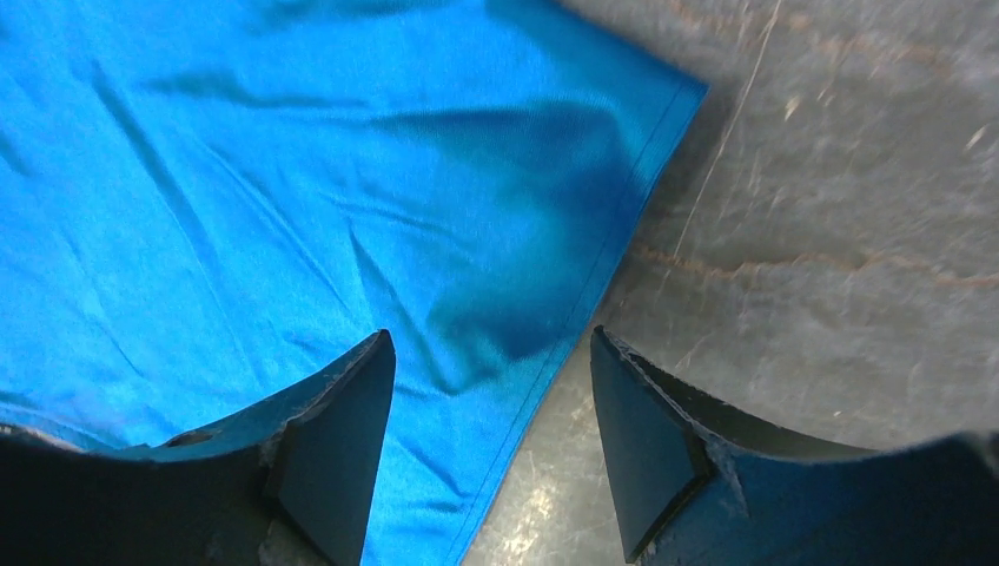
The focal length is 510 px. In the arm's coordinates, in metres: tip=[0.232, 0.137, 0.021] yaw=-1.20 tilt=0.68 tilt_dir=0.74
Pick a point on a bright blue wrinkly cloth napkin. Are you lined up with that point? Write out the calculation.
Bright blue wrinkly cloth napkin: pixel (306, 173)
Going straight down, the gripper lands at: (504, 326)
Error right in the image ~ -0.066 m
Error up in the image ~ 0.047 m
Image right, in the arm's axes = (cos(yaw), sin(yaw)) = (cos(-1.20), sin(-1.20)) = (0.362, -0.932)
Image up, in the arm's axes = (-sin(yaw), cos(yaw)) = (0.932, 0.362)
Move = error right * image right + error up * image up = -0.066 * (0.362, -0.932) + 0.047 * (0.932, 0.362) = (0.020, 0.079) m
Goal = tip + move = (0.232, 0.137) + (0.020, 0.079) = (0.252, 0.216) m
Length of the move = sqrt(0.020**2 + 0.079**2) = 0.081 m
Lined up (within 0.02 m)? 0.081 >= 0.02, so no
